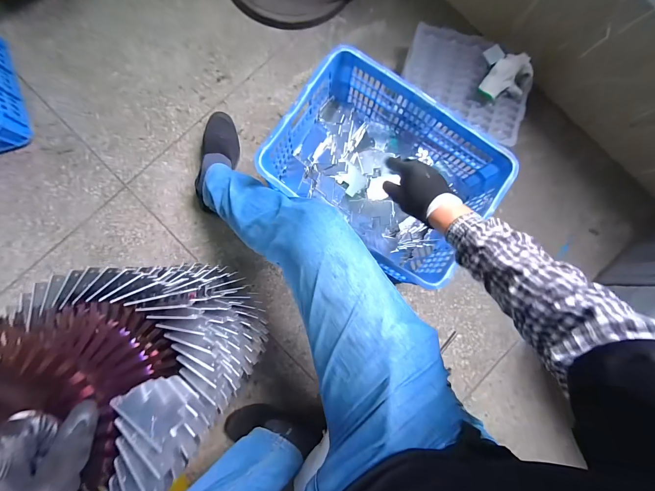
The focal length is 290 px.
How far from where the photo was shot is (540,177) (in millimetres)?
841

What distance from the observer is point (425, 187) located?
1.505 ft

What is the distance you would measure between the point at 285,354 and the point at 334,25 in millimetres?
937

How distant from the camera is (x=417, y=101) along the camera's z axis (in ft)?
2.045

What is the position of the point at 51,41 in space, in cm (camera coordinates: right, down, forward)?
(-70.9, -52.3, 75.3)

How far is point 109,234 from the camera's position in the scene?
79.1cm

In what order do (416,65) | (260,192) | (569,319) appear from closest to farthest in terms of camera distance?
1. (569,319)
2. (260,192)
3. (416,65)

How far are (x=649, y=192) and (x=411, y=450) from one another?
0.995 m

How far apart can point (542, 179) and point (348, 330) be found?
0.779 metres

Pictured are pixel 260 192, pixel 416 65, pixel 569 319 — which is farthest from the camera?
pixel 416 65

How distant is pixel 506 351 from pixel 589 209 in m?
0.483

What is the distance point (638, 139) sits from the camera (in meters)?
0.764

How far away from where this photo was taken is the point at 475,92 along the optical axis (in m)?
0.757

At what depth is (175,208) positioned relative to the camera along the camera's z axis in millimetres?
810

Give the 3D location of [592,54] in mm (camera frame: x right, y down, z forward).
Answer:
(620, -448, 688)

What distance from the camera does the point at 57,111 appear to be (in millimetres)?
769

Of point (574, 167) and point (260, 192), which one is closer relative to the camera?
point (260, 192)

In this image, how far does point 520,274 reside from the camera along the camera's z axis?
362 millimetres

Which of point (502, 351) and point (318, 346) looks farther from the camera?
point (502, 351)

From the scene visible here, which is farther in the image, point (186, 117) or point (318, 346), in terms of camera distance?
point (186, 117)

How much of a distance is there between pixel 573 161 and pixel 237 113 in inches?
37.91

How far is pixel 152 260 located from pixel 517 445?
3.579 feet

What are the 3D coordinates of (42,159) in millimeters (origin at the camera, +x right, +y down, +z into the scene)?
(-741, -223, 764)
